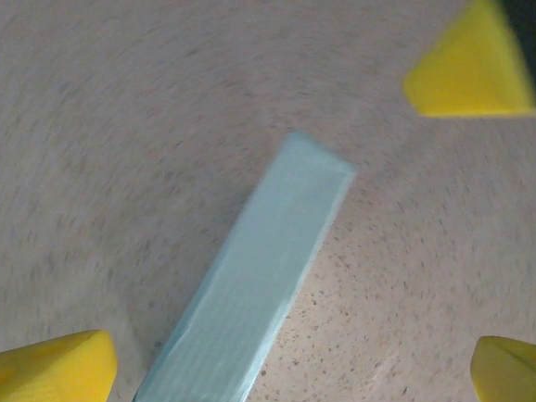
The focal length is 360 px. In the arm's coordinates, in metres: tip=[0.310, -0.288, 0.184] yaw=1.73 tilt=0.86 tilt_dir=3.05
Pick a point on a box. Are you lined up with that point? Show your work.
Box: pixel (246, 296)
Going straight down, the gripper lands at: (248, 353)
Error right in the picture ≈ -0.002 m
Error up in the picture ≈ 0.025 m
Picture right, in the arm's axes = (cos(yaw), sin(yaw)) = (cos(1.73), sin(1.73)) = (-0.159, 0.987)
Picture up, in the arm's axes = (-sin(yaw), cos(yaw)) = (-0.987, -0.159)
Move = error right × picture right + error up × picture up = -0.002 × (-0.159, 0.987) + 0.025 × (-0.987, -0.159) = (-0.024, -0.006) m
New position = tip + move = (0.310, -0.288) + (-0.024, -0.006) = (0.286, -0.294) m
Distance to move = √((-0.024)² + (-0.006)²) = 0.025 m
Lined up (within 0.02 m)? 0.025 ≥ 0.02, so no
